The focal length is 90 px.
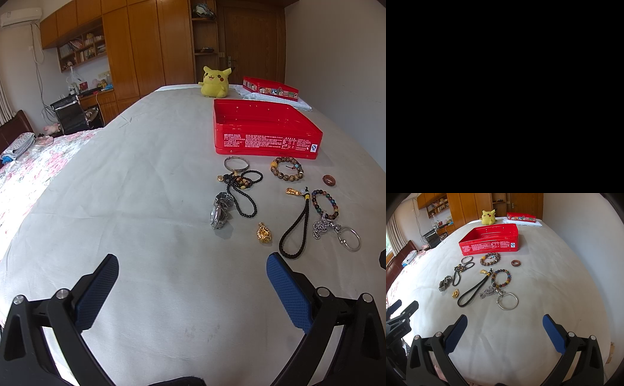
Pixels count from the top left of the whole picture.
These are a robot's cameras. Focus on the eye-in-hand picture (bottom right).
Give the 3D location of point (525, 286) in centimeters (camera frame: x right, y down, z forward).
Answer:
(5.5, -1.1, 23.8)

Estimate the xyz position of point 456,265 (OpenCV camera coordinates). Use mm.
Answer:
(-195, -99, 319)

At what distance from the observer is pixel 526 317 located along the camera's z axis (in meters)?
0.188

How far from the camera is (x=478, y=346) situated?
0.154m

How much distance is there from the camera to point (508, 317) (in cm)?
19.0

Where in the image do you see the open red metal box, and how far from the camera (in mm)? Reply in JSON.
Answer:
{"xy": [490, 239], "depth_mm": 300}

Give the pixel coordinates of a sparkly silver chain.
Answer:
[488,291]

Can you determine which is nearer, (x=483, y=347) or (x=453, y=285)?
(x=483, y=347)

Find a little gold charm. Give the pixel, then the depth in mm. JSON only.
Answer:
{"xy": [455, 294], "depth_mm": 231}

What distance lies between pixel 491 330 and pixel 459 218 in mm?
2649

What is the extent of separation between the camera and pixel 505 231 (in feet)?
1.514

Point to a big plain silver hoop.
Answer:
(508,300)

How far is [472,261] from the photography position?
327 millimetres

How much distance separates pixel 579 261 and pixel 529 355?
43.3 centimetres

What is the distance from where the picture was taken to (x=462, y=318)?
9.5 cm

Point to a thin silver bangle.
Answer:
[466, 259]

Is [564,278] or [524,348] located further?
[564,278]

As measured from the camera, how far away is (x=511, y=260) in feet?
1.007

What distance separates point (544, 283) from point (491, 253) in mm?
228

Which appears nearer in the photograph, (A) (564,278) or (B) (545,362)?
(B) (545,362)

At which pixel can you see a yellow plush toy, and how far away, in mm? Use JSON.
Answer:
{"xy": [488, 217], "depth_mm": 594}

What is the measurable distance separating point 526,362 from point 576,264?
39.9 cm

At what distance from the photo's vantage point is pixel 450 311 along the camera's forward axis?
0.205m
